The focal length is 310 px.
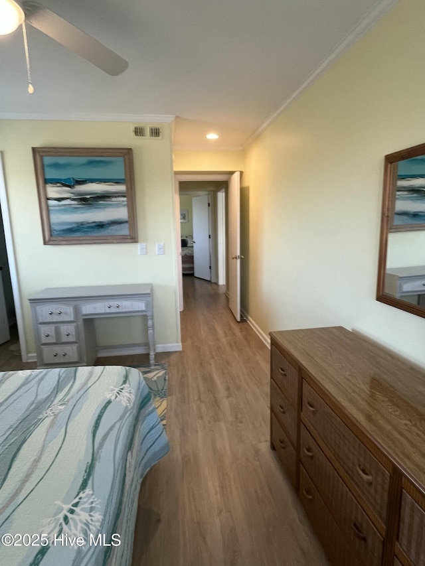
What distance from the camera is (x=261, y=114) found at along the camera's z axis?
2.92 m

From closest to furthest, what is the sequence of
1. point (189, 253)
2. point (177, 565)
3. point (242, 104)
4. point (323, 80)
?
point (177, 565) → point (323, 80) → point (242, 104) → point (189, 253)

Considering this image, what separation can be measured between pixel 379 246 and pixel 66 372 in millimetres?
1736

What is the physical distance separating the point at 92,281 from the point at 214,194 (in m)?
4.31

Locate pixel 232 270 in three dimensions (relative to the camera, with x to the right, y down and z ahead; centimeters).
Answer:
(30, -19, 471)

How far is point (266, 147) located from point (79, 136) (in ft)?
6.18

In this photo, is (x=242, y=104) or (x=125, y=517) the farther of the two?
(x=242, y=104)

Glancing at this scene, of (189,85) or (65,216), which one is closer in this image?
(189,85)

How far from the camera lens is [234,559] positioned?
1.32 metres

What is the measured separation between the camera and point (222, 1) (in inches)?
56.1

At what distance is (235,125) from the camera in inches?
127

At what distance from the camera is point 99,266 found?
126 inches

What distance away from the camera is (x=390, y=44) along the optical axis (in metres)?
1.44

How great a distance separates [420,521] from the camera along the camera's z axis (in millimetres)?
767

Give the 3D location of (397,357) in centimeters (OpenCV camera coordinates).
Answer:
(87, 35, 145)

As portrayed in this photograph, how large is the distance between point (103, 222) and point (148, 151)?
2.76ft

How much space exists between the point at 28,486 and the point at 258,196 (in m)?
3.38

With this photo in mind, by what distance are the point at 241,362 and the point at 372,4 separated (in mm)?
2806

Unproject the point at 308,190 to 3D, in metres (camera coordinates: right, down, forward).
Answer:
(0.73, -0.71, 2.34)

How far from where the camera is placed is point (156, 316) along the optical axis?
3.39 meters

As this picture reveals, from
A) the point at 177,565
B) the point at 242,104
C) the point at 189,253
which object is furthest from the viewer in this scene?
the point at 189,253

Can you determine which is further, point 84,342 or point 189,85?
point 84,342

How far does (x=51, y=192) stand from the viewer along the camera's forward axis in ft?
9.74
